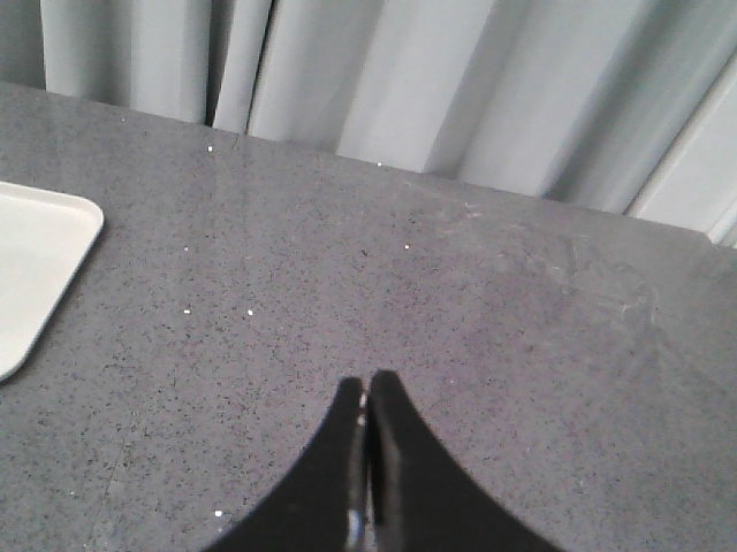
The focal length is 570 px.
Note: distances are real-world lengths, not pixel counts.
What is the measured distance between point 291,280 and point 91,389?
19.9 centimetres

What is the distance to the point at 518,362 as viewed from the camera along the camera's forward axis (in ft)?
1.766

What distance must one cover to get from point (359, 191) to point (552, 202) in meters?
0.279

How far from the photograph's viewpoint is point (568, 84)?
69.4cm

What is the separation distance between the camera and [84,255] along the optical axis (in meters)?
0.493

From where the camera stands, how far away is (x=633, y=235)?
76.6 centimetres

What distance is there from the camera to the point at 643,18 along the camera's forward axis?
25.35 inches

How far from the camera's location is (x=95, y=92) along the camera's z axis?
2.314 ft

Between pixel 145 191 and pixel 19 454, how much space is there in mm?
296

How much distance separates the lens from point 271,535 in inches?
2.54

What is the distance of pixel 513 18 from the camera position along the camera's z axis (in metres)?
0.654

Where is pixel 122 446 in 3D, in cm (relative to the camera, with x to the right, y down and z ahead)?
(-16.5, 12.6, 39.0)

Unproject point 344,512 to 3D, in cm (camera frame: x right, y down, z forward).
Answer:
(-0.2, 3.0, 6.9)

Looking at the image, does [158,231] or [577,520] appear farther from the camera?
[158,231]

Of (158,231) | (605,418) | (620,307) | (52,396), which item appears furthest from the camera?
(620,307)

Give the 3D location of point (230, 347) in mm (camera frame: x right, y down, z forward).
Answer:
(-111, 71, 472)

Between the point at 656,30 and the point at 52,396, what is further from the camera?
the point at 656,30

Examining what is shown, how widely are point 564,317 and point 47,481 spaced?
1.591 feet

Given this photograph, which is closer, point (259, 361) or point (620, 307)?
point (259, 361)

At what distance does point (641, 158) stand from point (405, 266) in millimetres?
382

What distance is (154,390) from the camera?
0.426 m

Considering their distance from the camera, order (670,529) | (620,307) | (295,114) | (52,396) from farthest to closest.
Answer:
(295,114), (620,307), (670,529), (52,396)

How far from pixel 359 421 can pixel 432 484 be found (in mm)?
22
